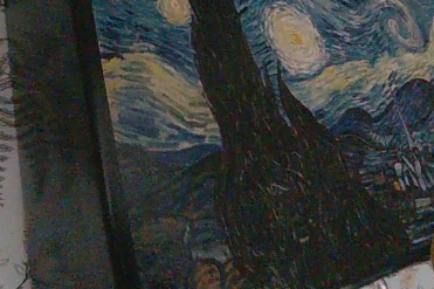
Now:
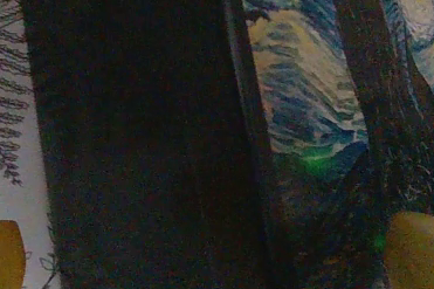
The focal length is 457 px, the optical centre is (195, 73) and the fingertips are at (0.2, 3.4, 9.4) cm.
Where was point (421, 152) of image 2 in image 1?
[292, 159]
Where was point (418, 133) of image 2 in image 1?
[289, 144]
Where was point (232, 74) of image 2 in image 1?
[86, 92]
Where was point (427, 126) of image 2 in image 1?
[303, 140]
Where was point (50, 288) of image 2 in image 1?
out of view
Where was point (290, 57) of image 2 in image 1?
[141, 83]
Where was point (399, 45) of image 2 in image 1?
[269, 77]
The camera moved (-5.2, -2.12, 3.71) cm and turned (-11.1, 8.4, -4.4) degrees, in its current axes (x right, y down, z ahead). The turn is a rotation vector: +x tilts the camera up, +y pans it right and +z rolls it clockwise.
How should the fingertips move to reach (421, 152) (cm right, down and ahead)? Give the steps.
Match in image 1: (292, 159)
Lens distortion: small
Corrected for the turn = (292, 159) rotated by (11.1, -8.4, 4.4) degrees = (219, 73)
Shift in x = 219 - 421 = -202 px
Pixels from centre = 219 - 195 = 24 px
Depth = (focal length * move right - pixels from centre * move ahead) / shift = (457 * (-5.2) - 24 * 3.71) / (-202) = (-2376.4 - 89.04) / (-202) = -2465.44 / (-202) = 12.2 cm
Right of the camera = (x - centre x) * depth / focal length = (421 - 195) * 12.2 / 457 = 6.0 cm
Down from the camera = (y - centre y) * depth / focal length = (152 - 73) * 12.2 / 457 = 2.1 cm
Offset = (right, down, depth) - fingertips = (6.0, 2.1, 12.2) - (0.2, 3.4, 9.4) = (5.8, -1.3, 2.8) cm
Between the fingers? no
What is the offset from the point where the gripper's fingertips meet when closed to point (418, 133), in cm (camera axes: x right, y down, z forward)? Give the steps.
Match in image 1: (289, 144)
Lens distortion: small
Corrected for the turn = (289, 144) rotated by (11.1, -8.4, 4.4) degrees = (218, 59)
Shift in x = 218 - 418 = -200 px
Pixels from centre = 218 - 195 = 23 px
Depth = (focal length * move right - pixels from centre * move ahead) / shift = (457 * (-5.2) - 23 * 3.71) / (-200) = (-2376.4 - 85.33) / (-200) = -2461.73 / (-200) = 12.3 cm
Right of the camera = (x - centre x) * depth / focal length = (418 - 195) * 12.3 / 457 = 6.0 cm
Down from the camera = (y - centre y) * depth / focal length = (133 - 73) * 12.3 / 457 = 1.6 cm
Offset = (right, down, depth) - fingertips = (6.0, 1.6, 12.3) - (0.2, 3.4, 9.4) = (5.8, -1.8, 2.9) cm
Between the fingers? no
